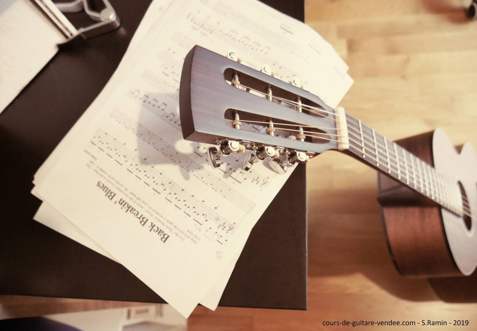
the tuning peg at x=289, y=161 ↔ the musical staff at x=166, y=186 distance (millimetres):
133
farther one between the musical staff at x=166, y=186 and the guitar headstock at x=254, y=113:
musical staff
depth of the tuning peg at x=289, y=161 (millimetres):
339
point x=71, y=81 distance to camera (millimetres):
416
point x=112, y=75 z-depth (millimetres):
414
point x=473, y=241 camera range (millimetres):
531
